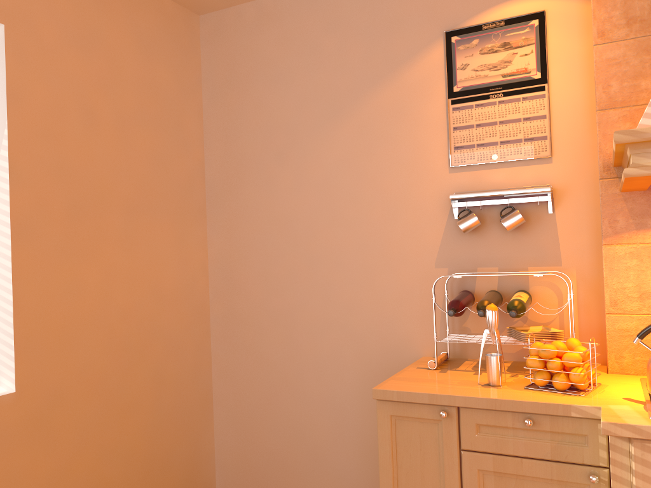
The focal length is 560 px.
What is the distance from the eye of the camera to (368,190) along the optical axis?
2.67m

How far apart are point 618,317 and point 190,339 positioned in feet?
6.54

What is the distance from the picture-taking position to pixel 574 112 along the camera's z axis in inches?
89.3

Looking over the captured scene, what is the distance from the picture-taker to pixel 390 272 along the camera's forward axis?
262 cm

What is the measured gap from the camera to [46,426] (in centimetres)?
217

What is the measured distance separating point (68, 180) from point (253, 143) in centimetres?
98

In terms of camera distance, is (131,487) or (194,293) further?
(194,293)

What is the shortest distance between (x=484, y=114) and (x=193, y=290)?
5.54 ft

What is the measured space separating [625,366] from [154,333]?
2025mm

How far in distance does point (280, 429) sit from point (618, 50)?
7.44 ft

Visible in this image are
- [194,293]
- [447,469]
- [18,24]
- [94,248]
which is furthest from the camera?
[194,293]

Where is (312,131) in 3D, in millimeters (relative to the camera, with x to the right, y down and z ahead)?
(-65, -558, 2803)

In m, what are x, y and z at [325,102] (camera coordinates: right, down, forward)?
(0.00, -0.69, 2.77)

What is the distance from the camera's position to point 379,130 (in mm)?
2644

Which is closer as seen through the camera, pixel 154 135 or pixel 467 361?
pixel 467 361

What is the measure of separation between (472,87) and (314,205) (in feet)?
3.01

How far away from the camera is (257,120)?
2.95m

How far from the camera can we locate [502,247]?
94.4 inches

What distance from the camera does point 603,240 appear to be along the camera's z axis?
209cm

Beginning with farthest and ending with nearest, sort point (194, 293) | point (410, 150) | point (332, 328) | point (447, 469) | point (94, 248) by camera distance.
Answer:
1. point (194, 293)
2. point (332, 328)
3. point (410, 150)
4. point (94, 248)
5. point (447, 469)

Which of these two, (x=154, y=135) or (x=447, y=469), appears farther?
(x=154, y=135)

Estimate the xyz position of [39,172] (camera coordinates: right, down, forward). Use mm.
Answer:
(-1114, -278, 2193)

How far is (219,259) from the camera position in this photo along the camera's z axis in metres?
3.06
